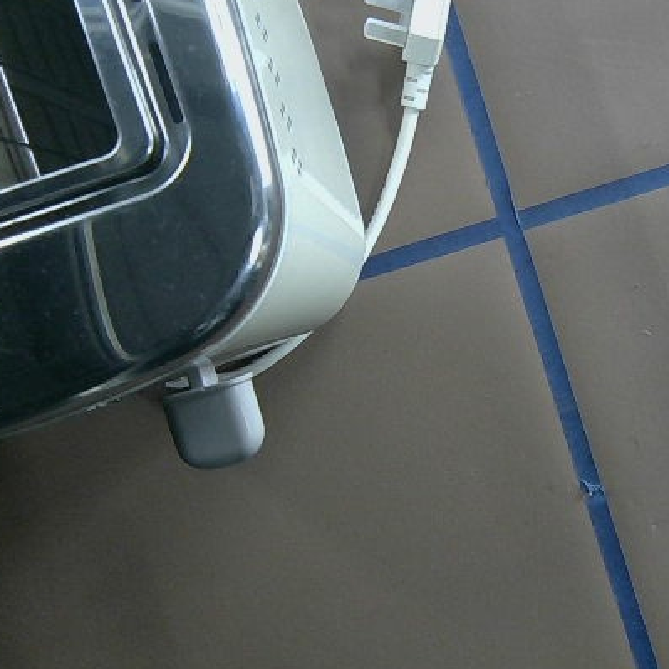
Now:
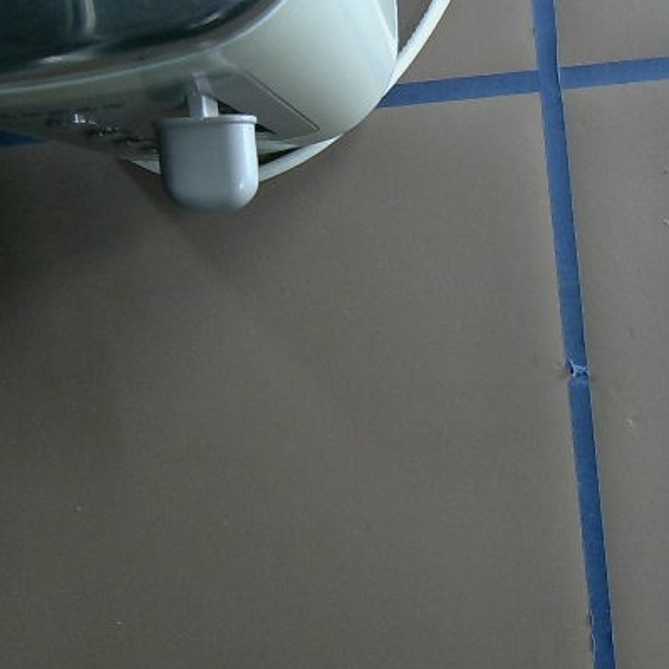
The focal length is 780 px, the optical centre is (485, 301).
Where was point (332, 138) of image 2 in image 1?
[322, 323]
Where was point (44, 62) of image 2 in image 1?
[58, 407]
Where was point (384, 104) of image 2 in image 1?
[362, 278]
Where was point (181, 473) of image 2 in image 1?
[237, 662]
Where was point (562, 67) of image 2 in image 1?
[520, 210]
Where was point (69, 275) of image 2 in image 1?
[97, 496]
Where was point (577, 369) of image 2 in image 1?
[592, 488]
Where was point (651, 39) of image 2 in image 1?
[596, 168]
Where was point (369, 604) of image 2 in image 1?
out of view
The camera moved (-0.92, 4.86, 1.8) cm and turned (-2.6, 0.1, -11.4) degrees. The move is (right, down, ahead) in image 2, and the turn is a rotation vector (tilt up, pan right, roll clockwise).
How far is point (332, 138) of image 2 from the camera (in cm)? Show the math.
In image 1: (322, 323)
Lens distortion: small
Without the rotation = (322, 323) rotated by (2.6, -0.1, 11.4) degrees = (323, 255)
Parallax in y = 255 − 138 = 117 px
Pixels from centre = 255 − 301 = -46 px
Depth = (focal length × move down − pixels from centre × move ahead) / parallax = (780 × 4.86 − (-46) × 1.8) / 117 = (3790.8 − (-82.8)) / 117 = 3873.6 / 117 = 33.1 cm
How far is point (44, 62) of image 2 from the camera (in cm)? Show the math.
In image 1: (58, 407)
Lens distortion: small
Without the rotation = (58, 407) rotated by (2.6, -0.1, 11.4) degrees = (48, 285)
Parallax in y = 285 − 62 = 223 px
Pixels from centre = 285 − 301 = -16 px
Depth = (focal length × move down − pixels from centre × move ahead) / parallax = (780 × 4.86 − (-16) × 1.8) / 223 = (3790.8 − (-28.8)) / 223 = 3819.6 / 223 = 17.1 cm
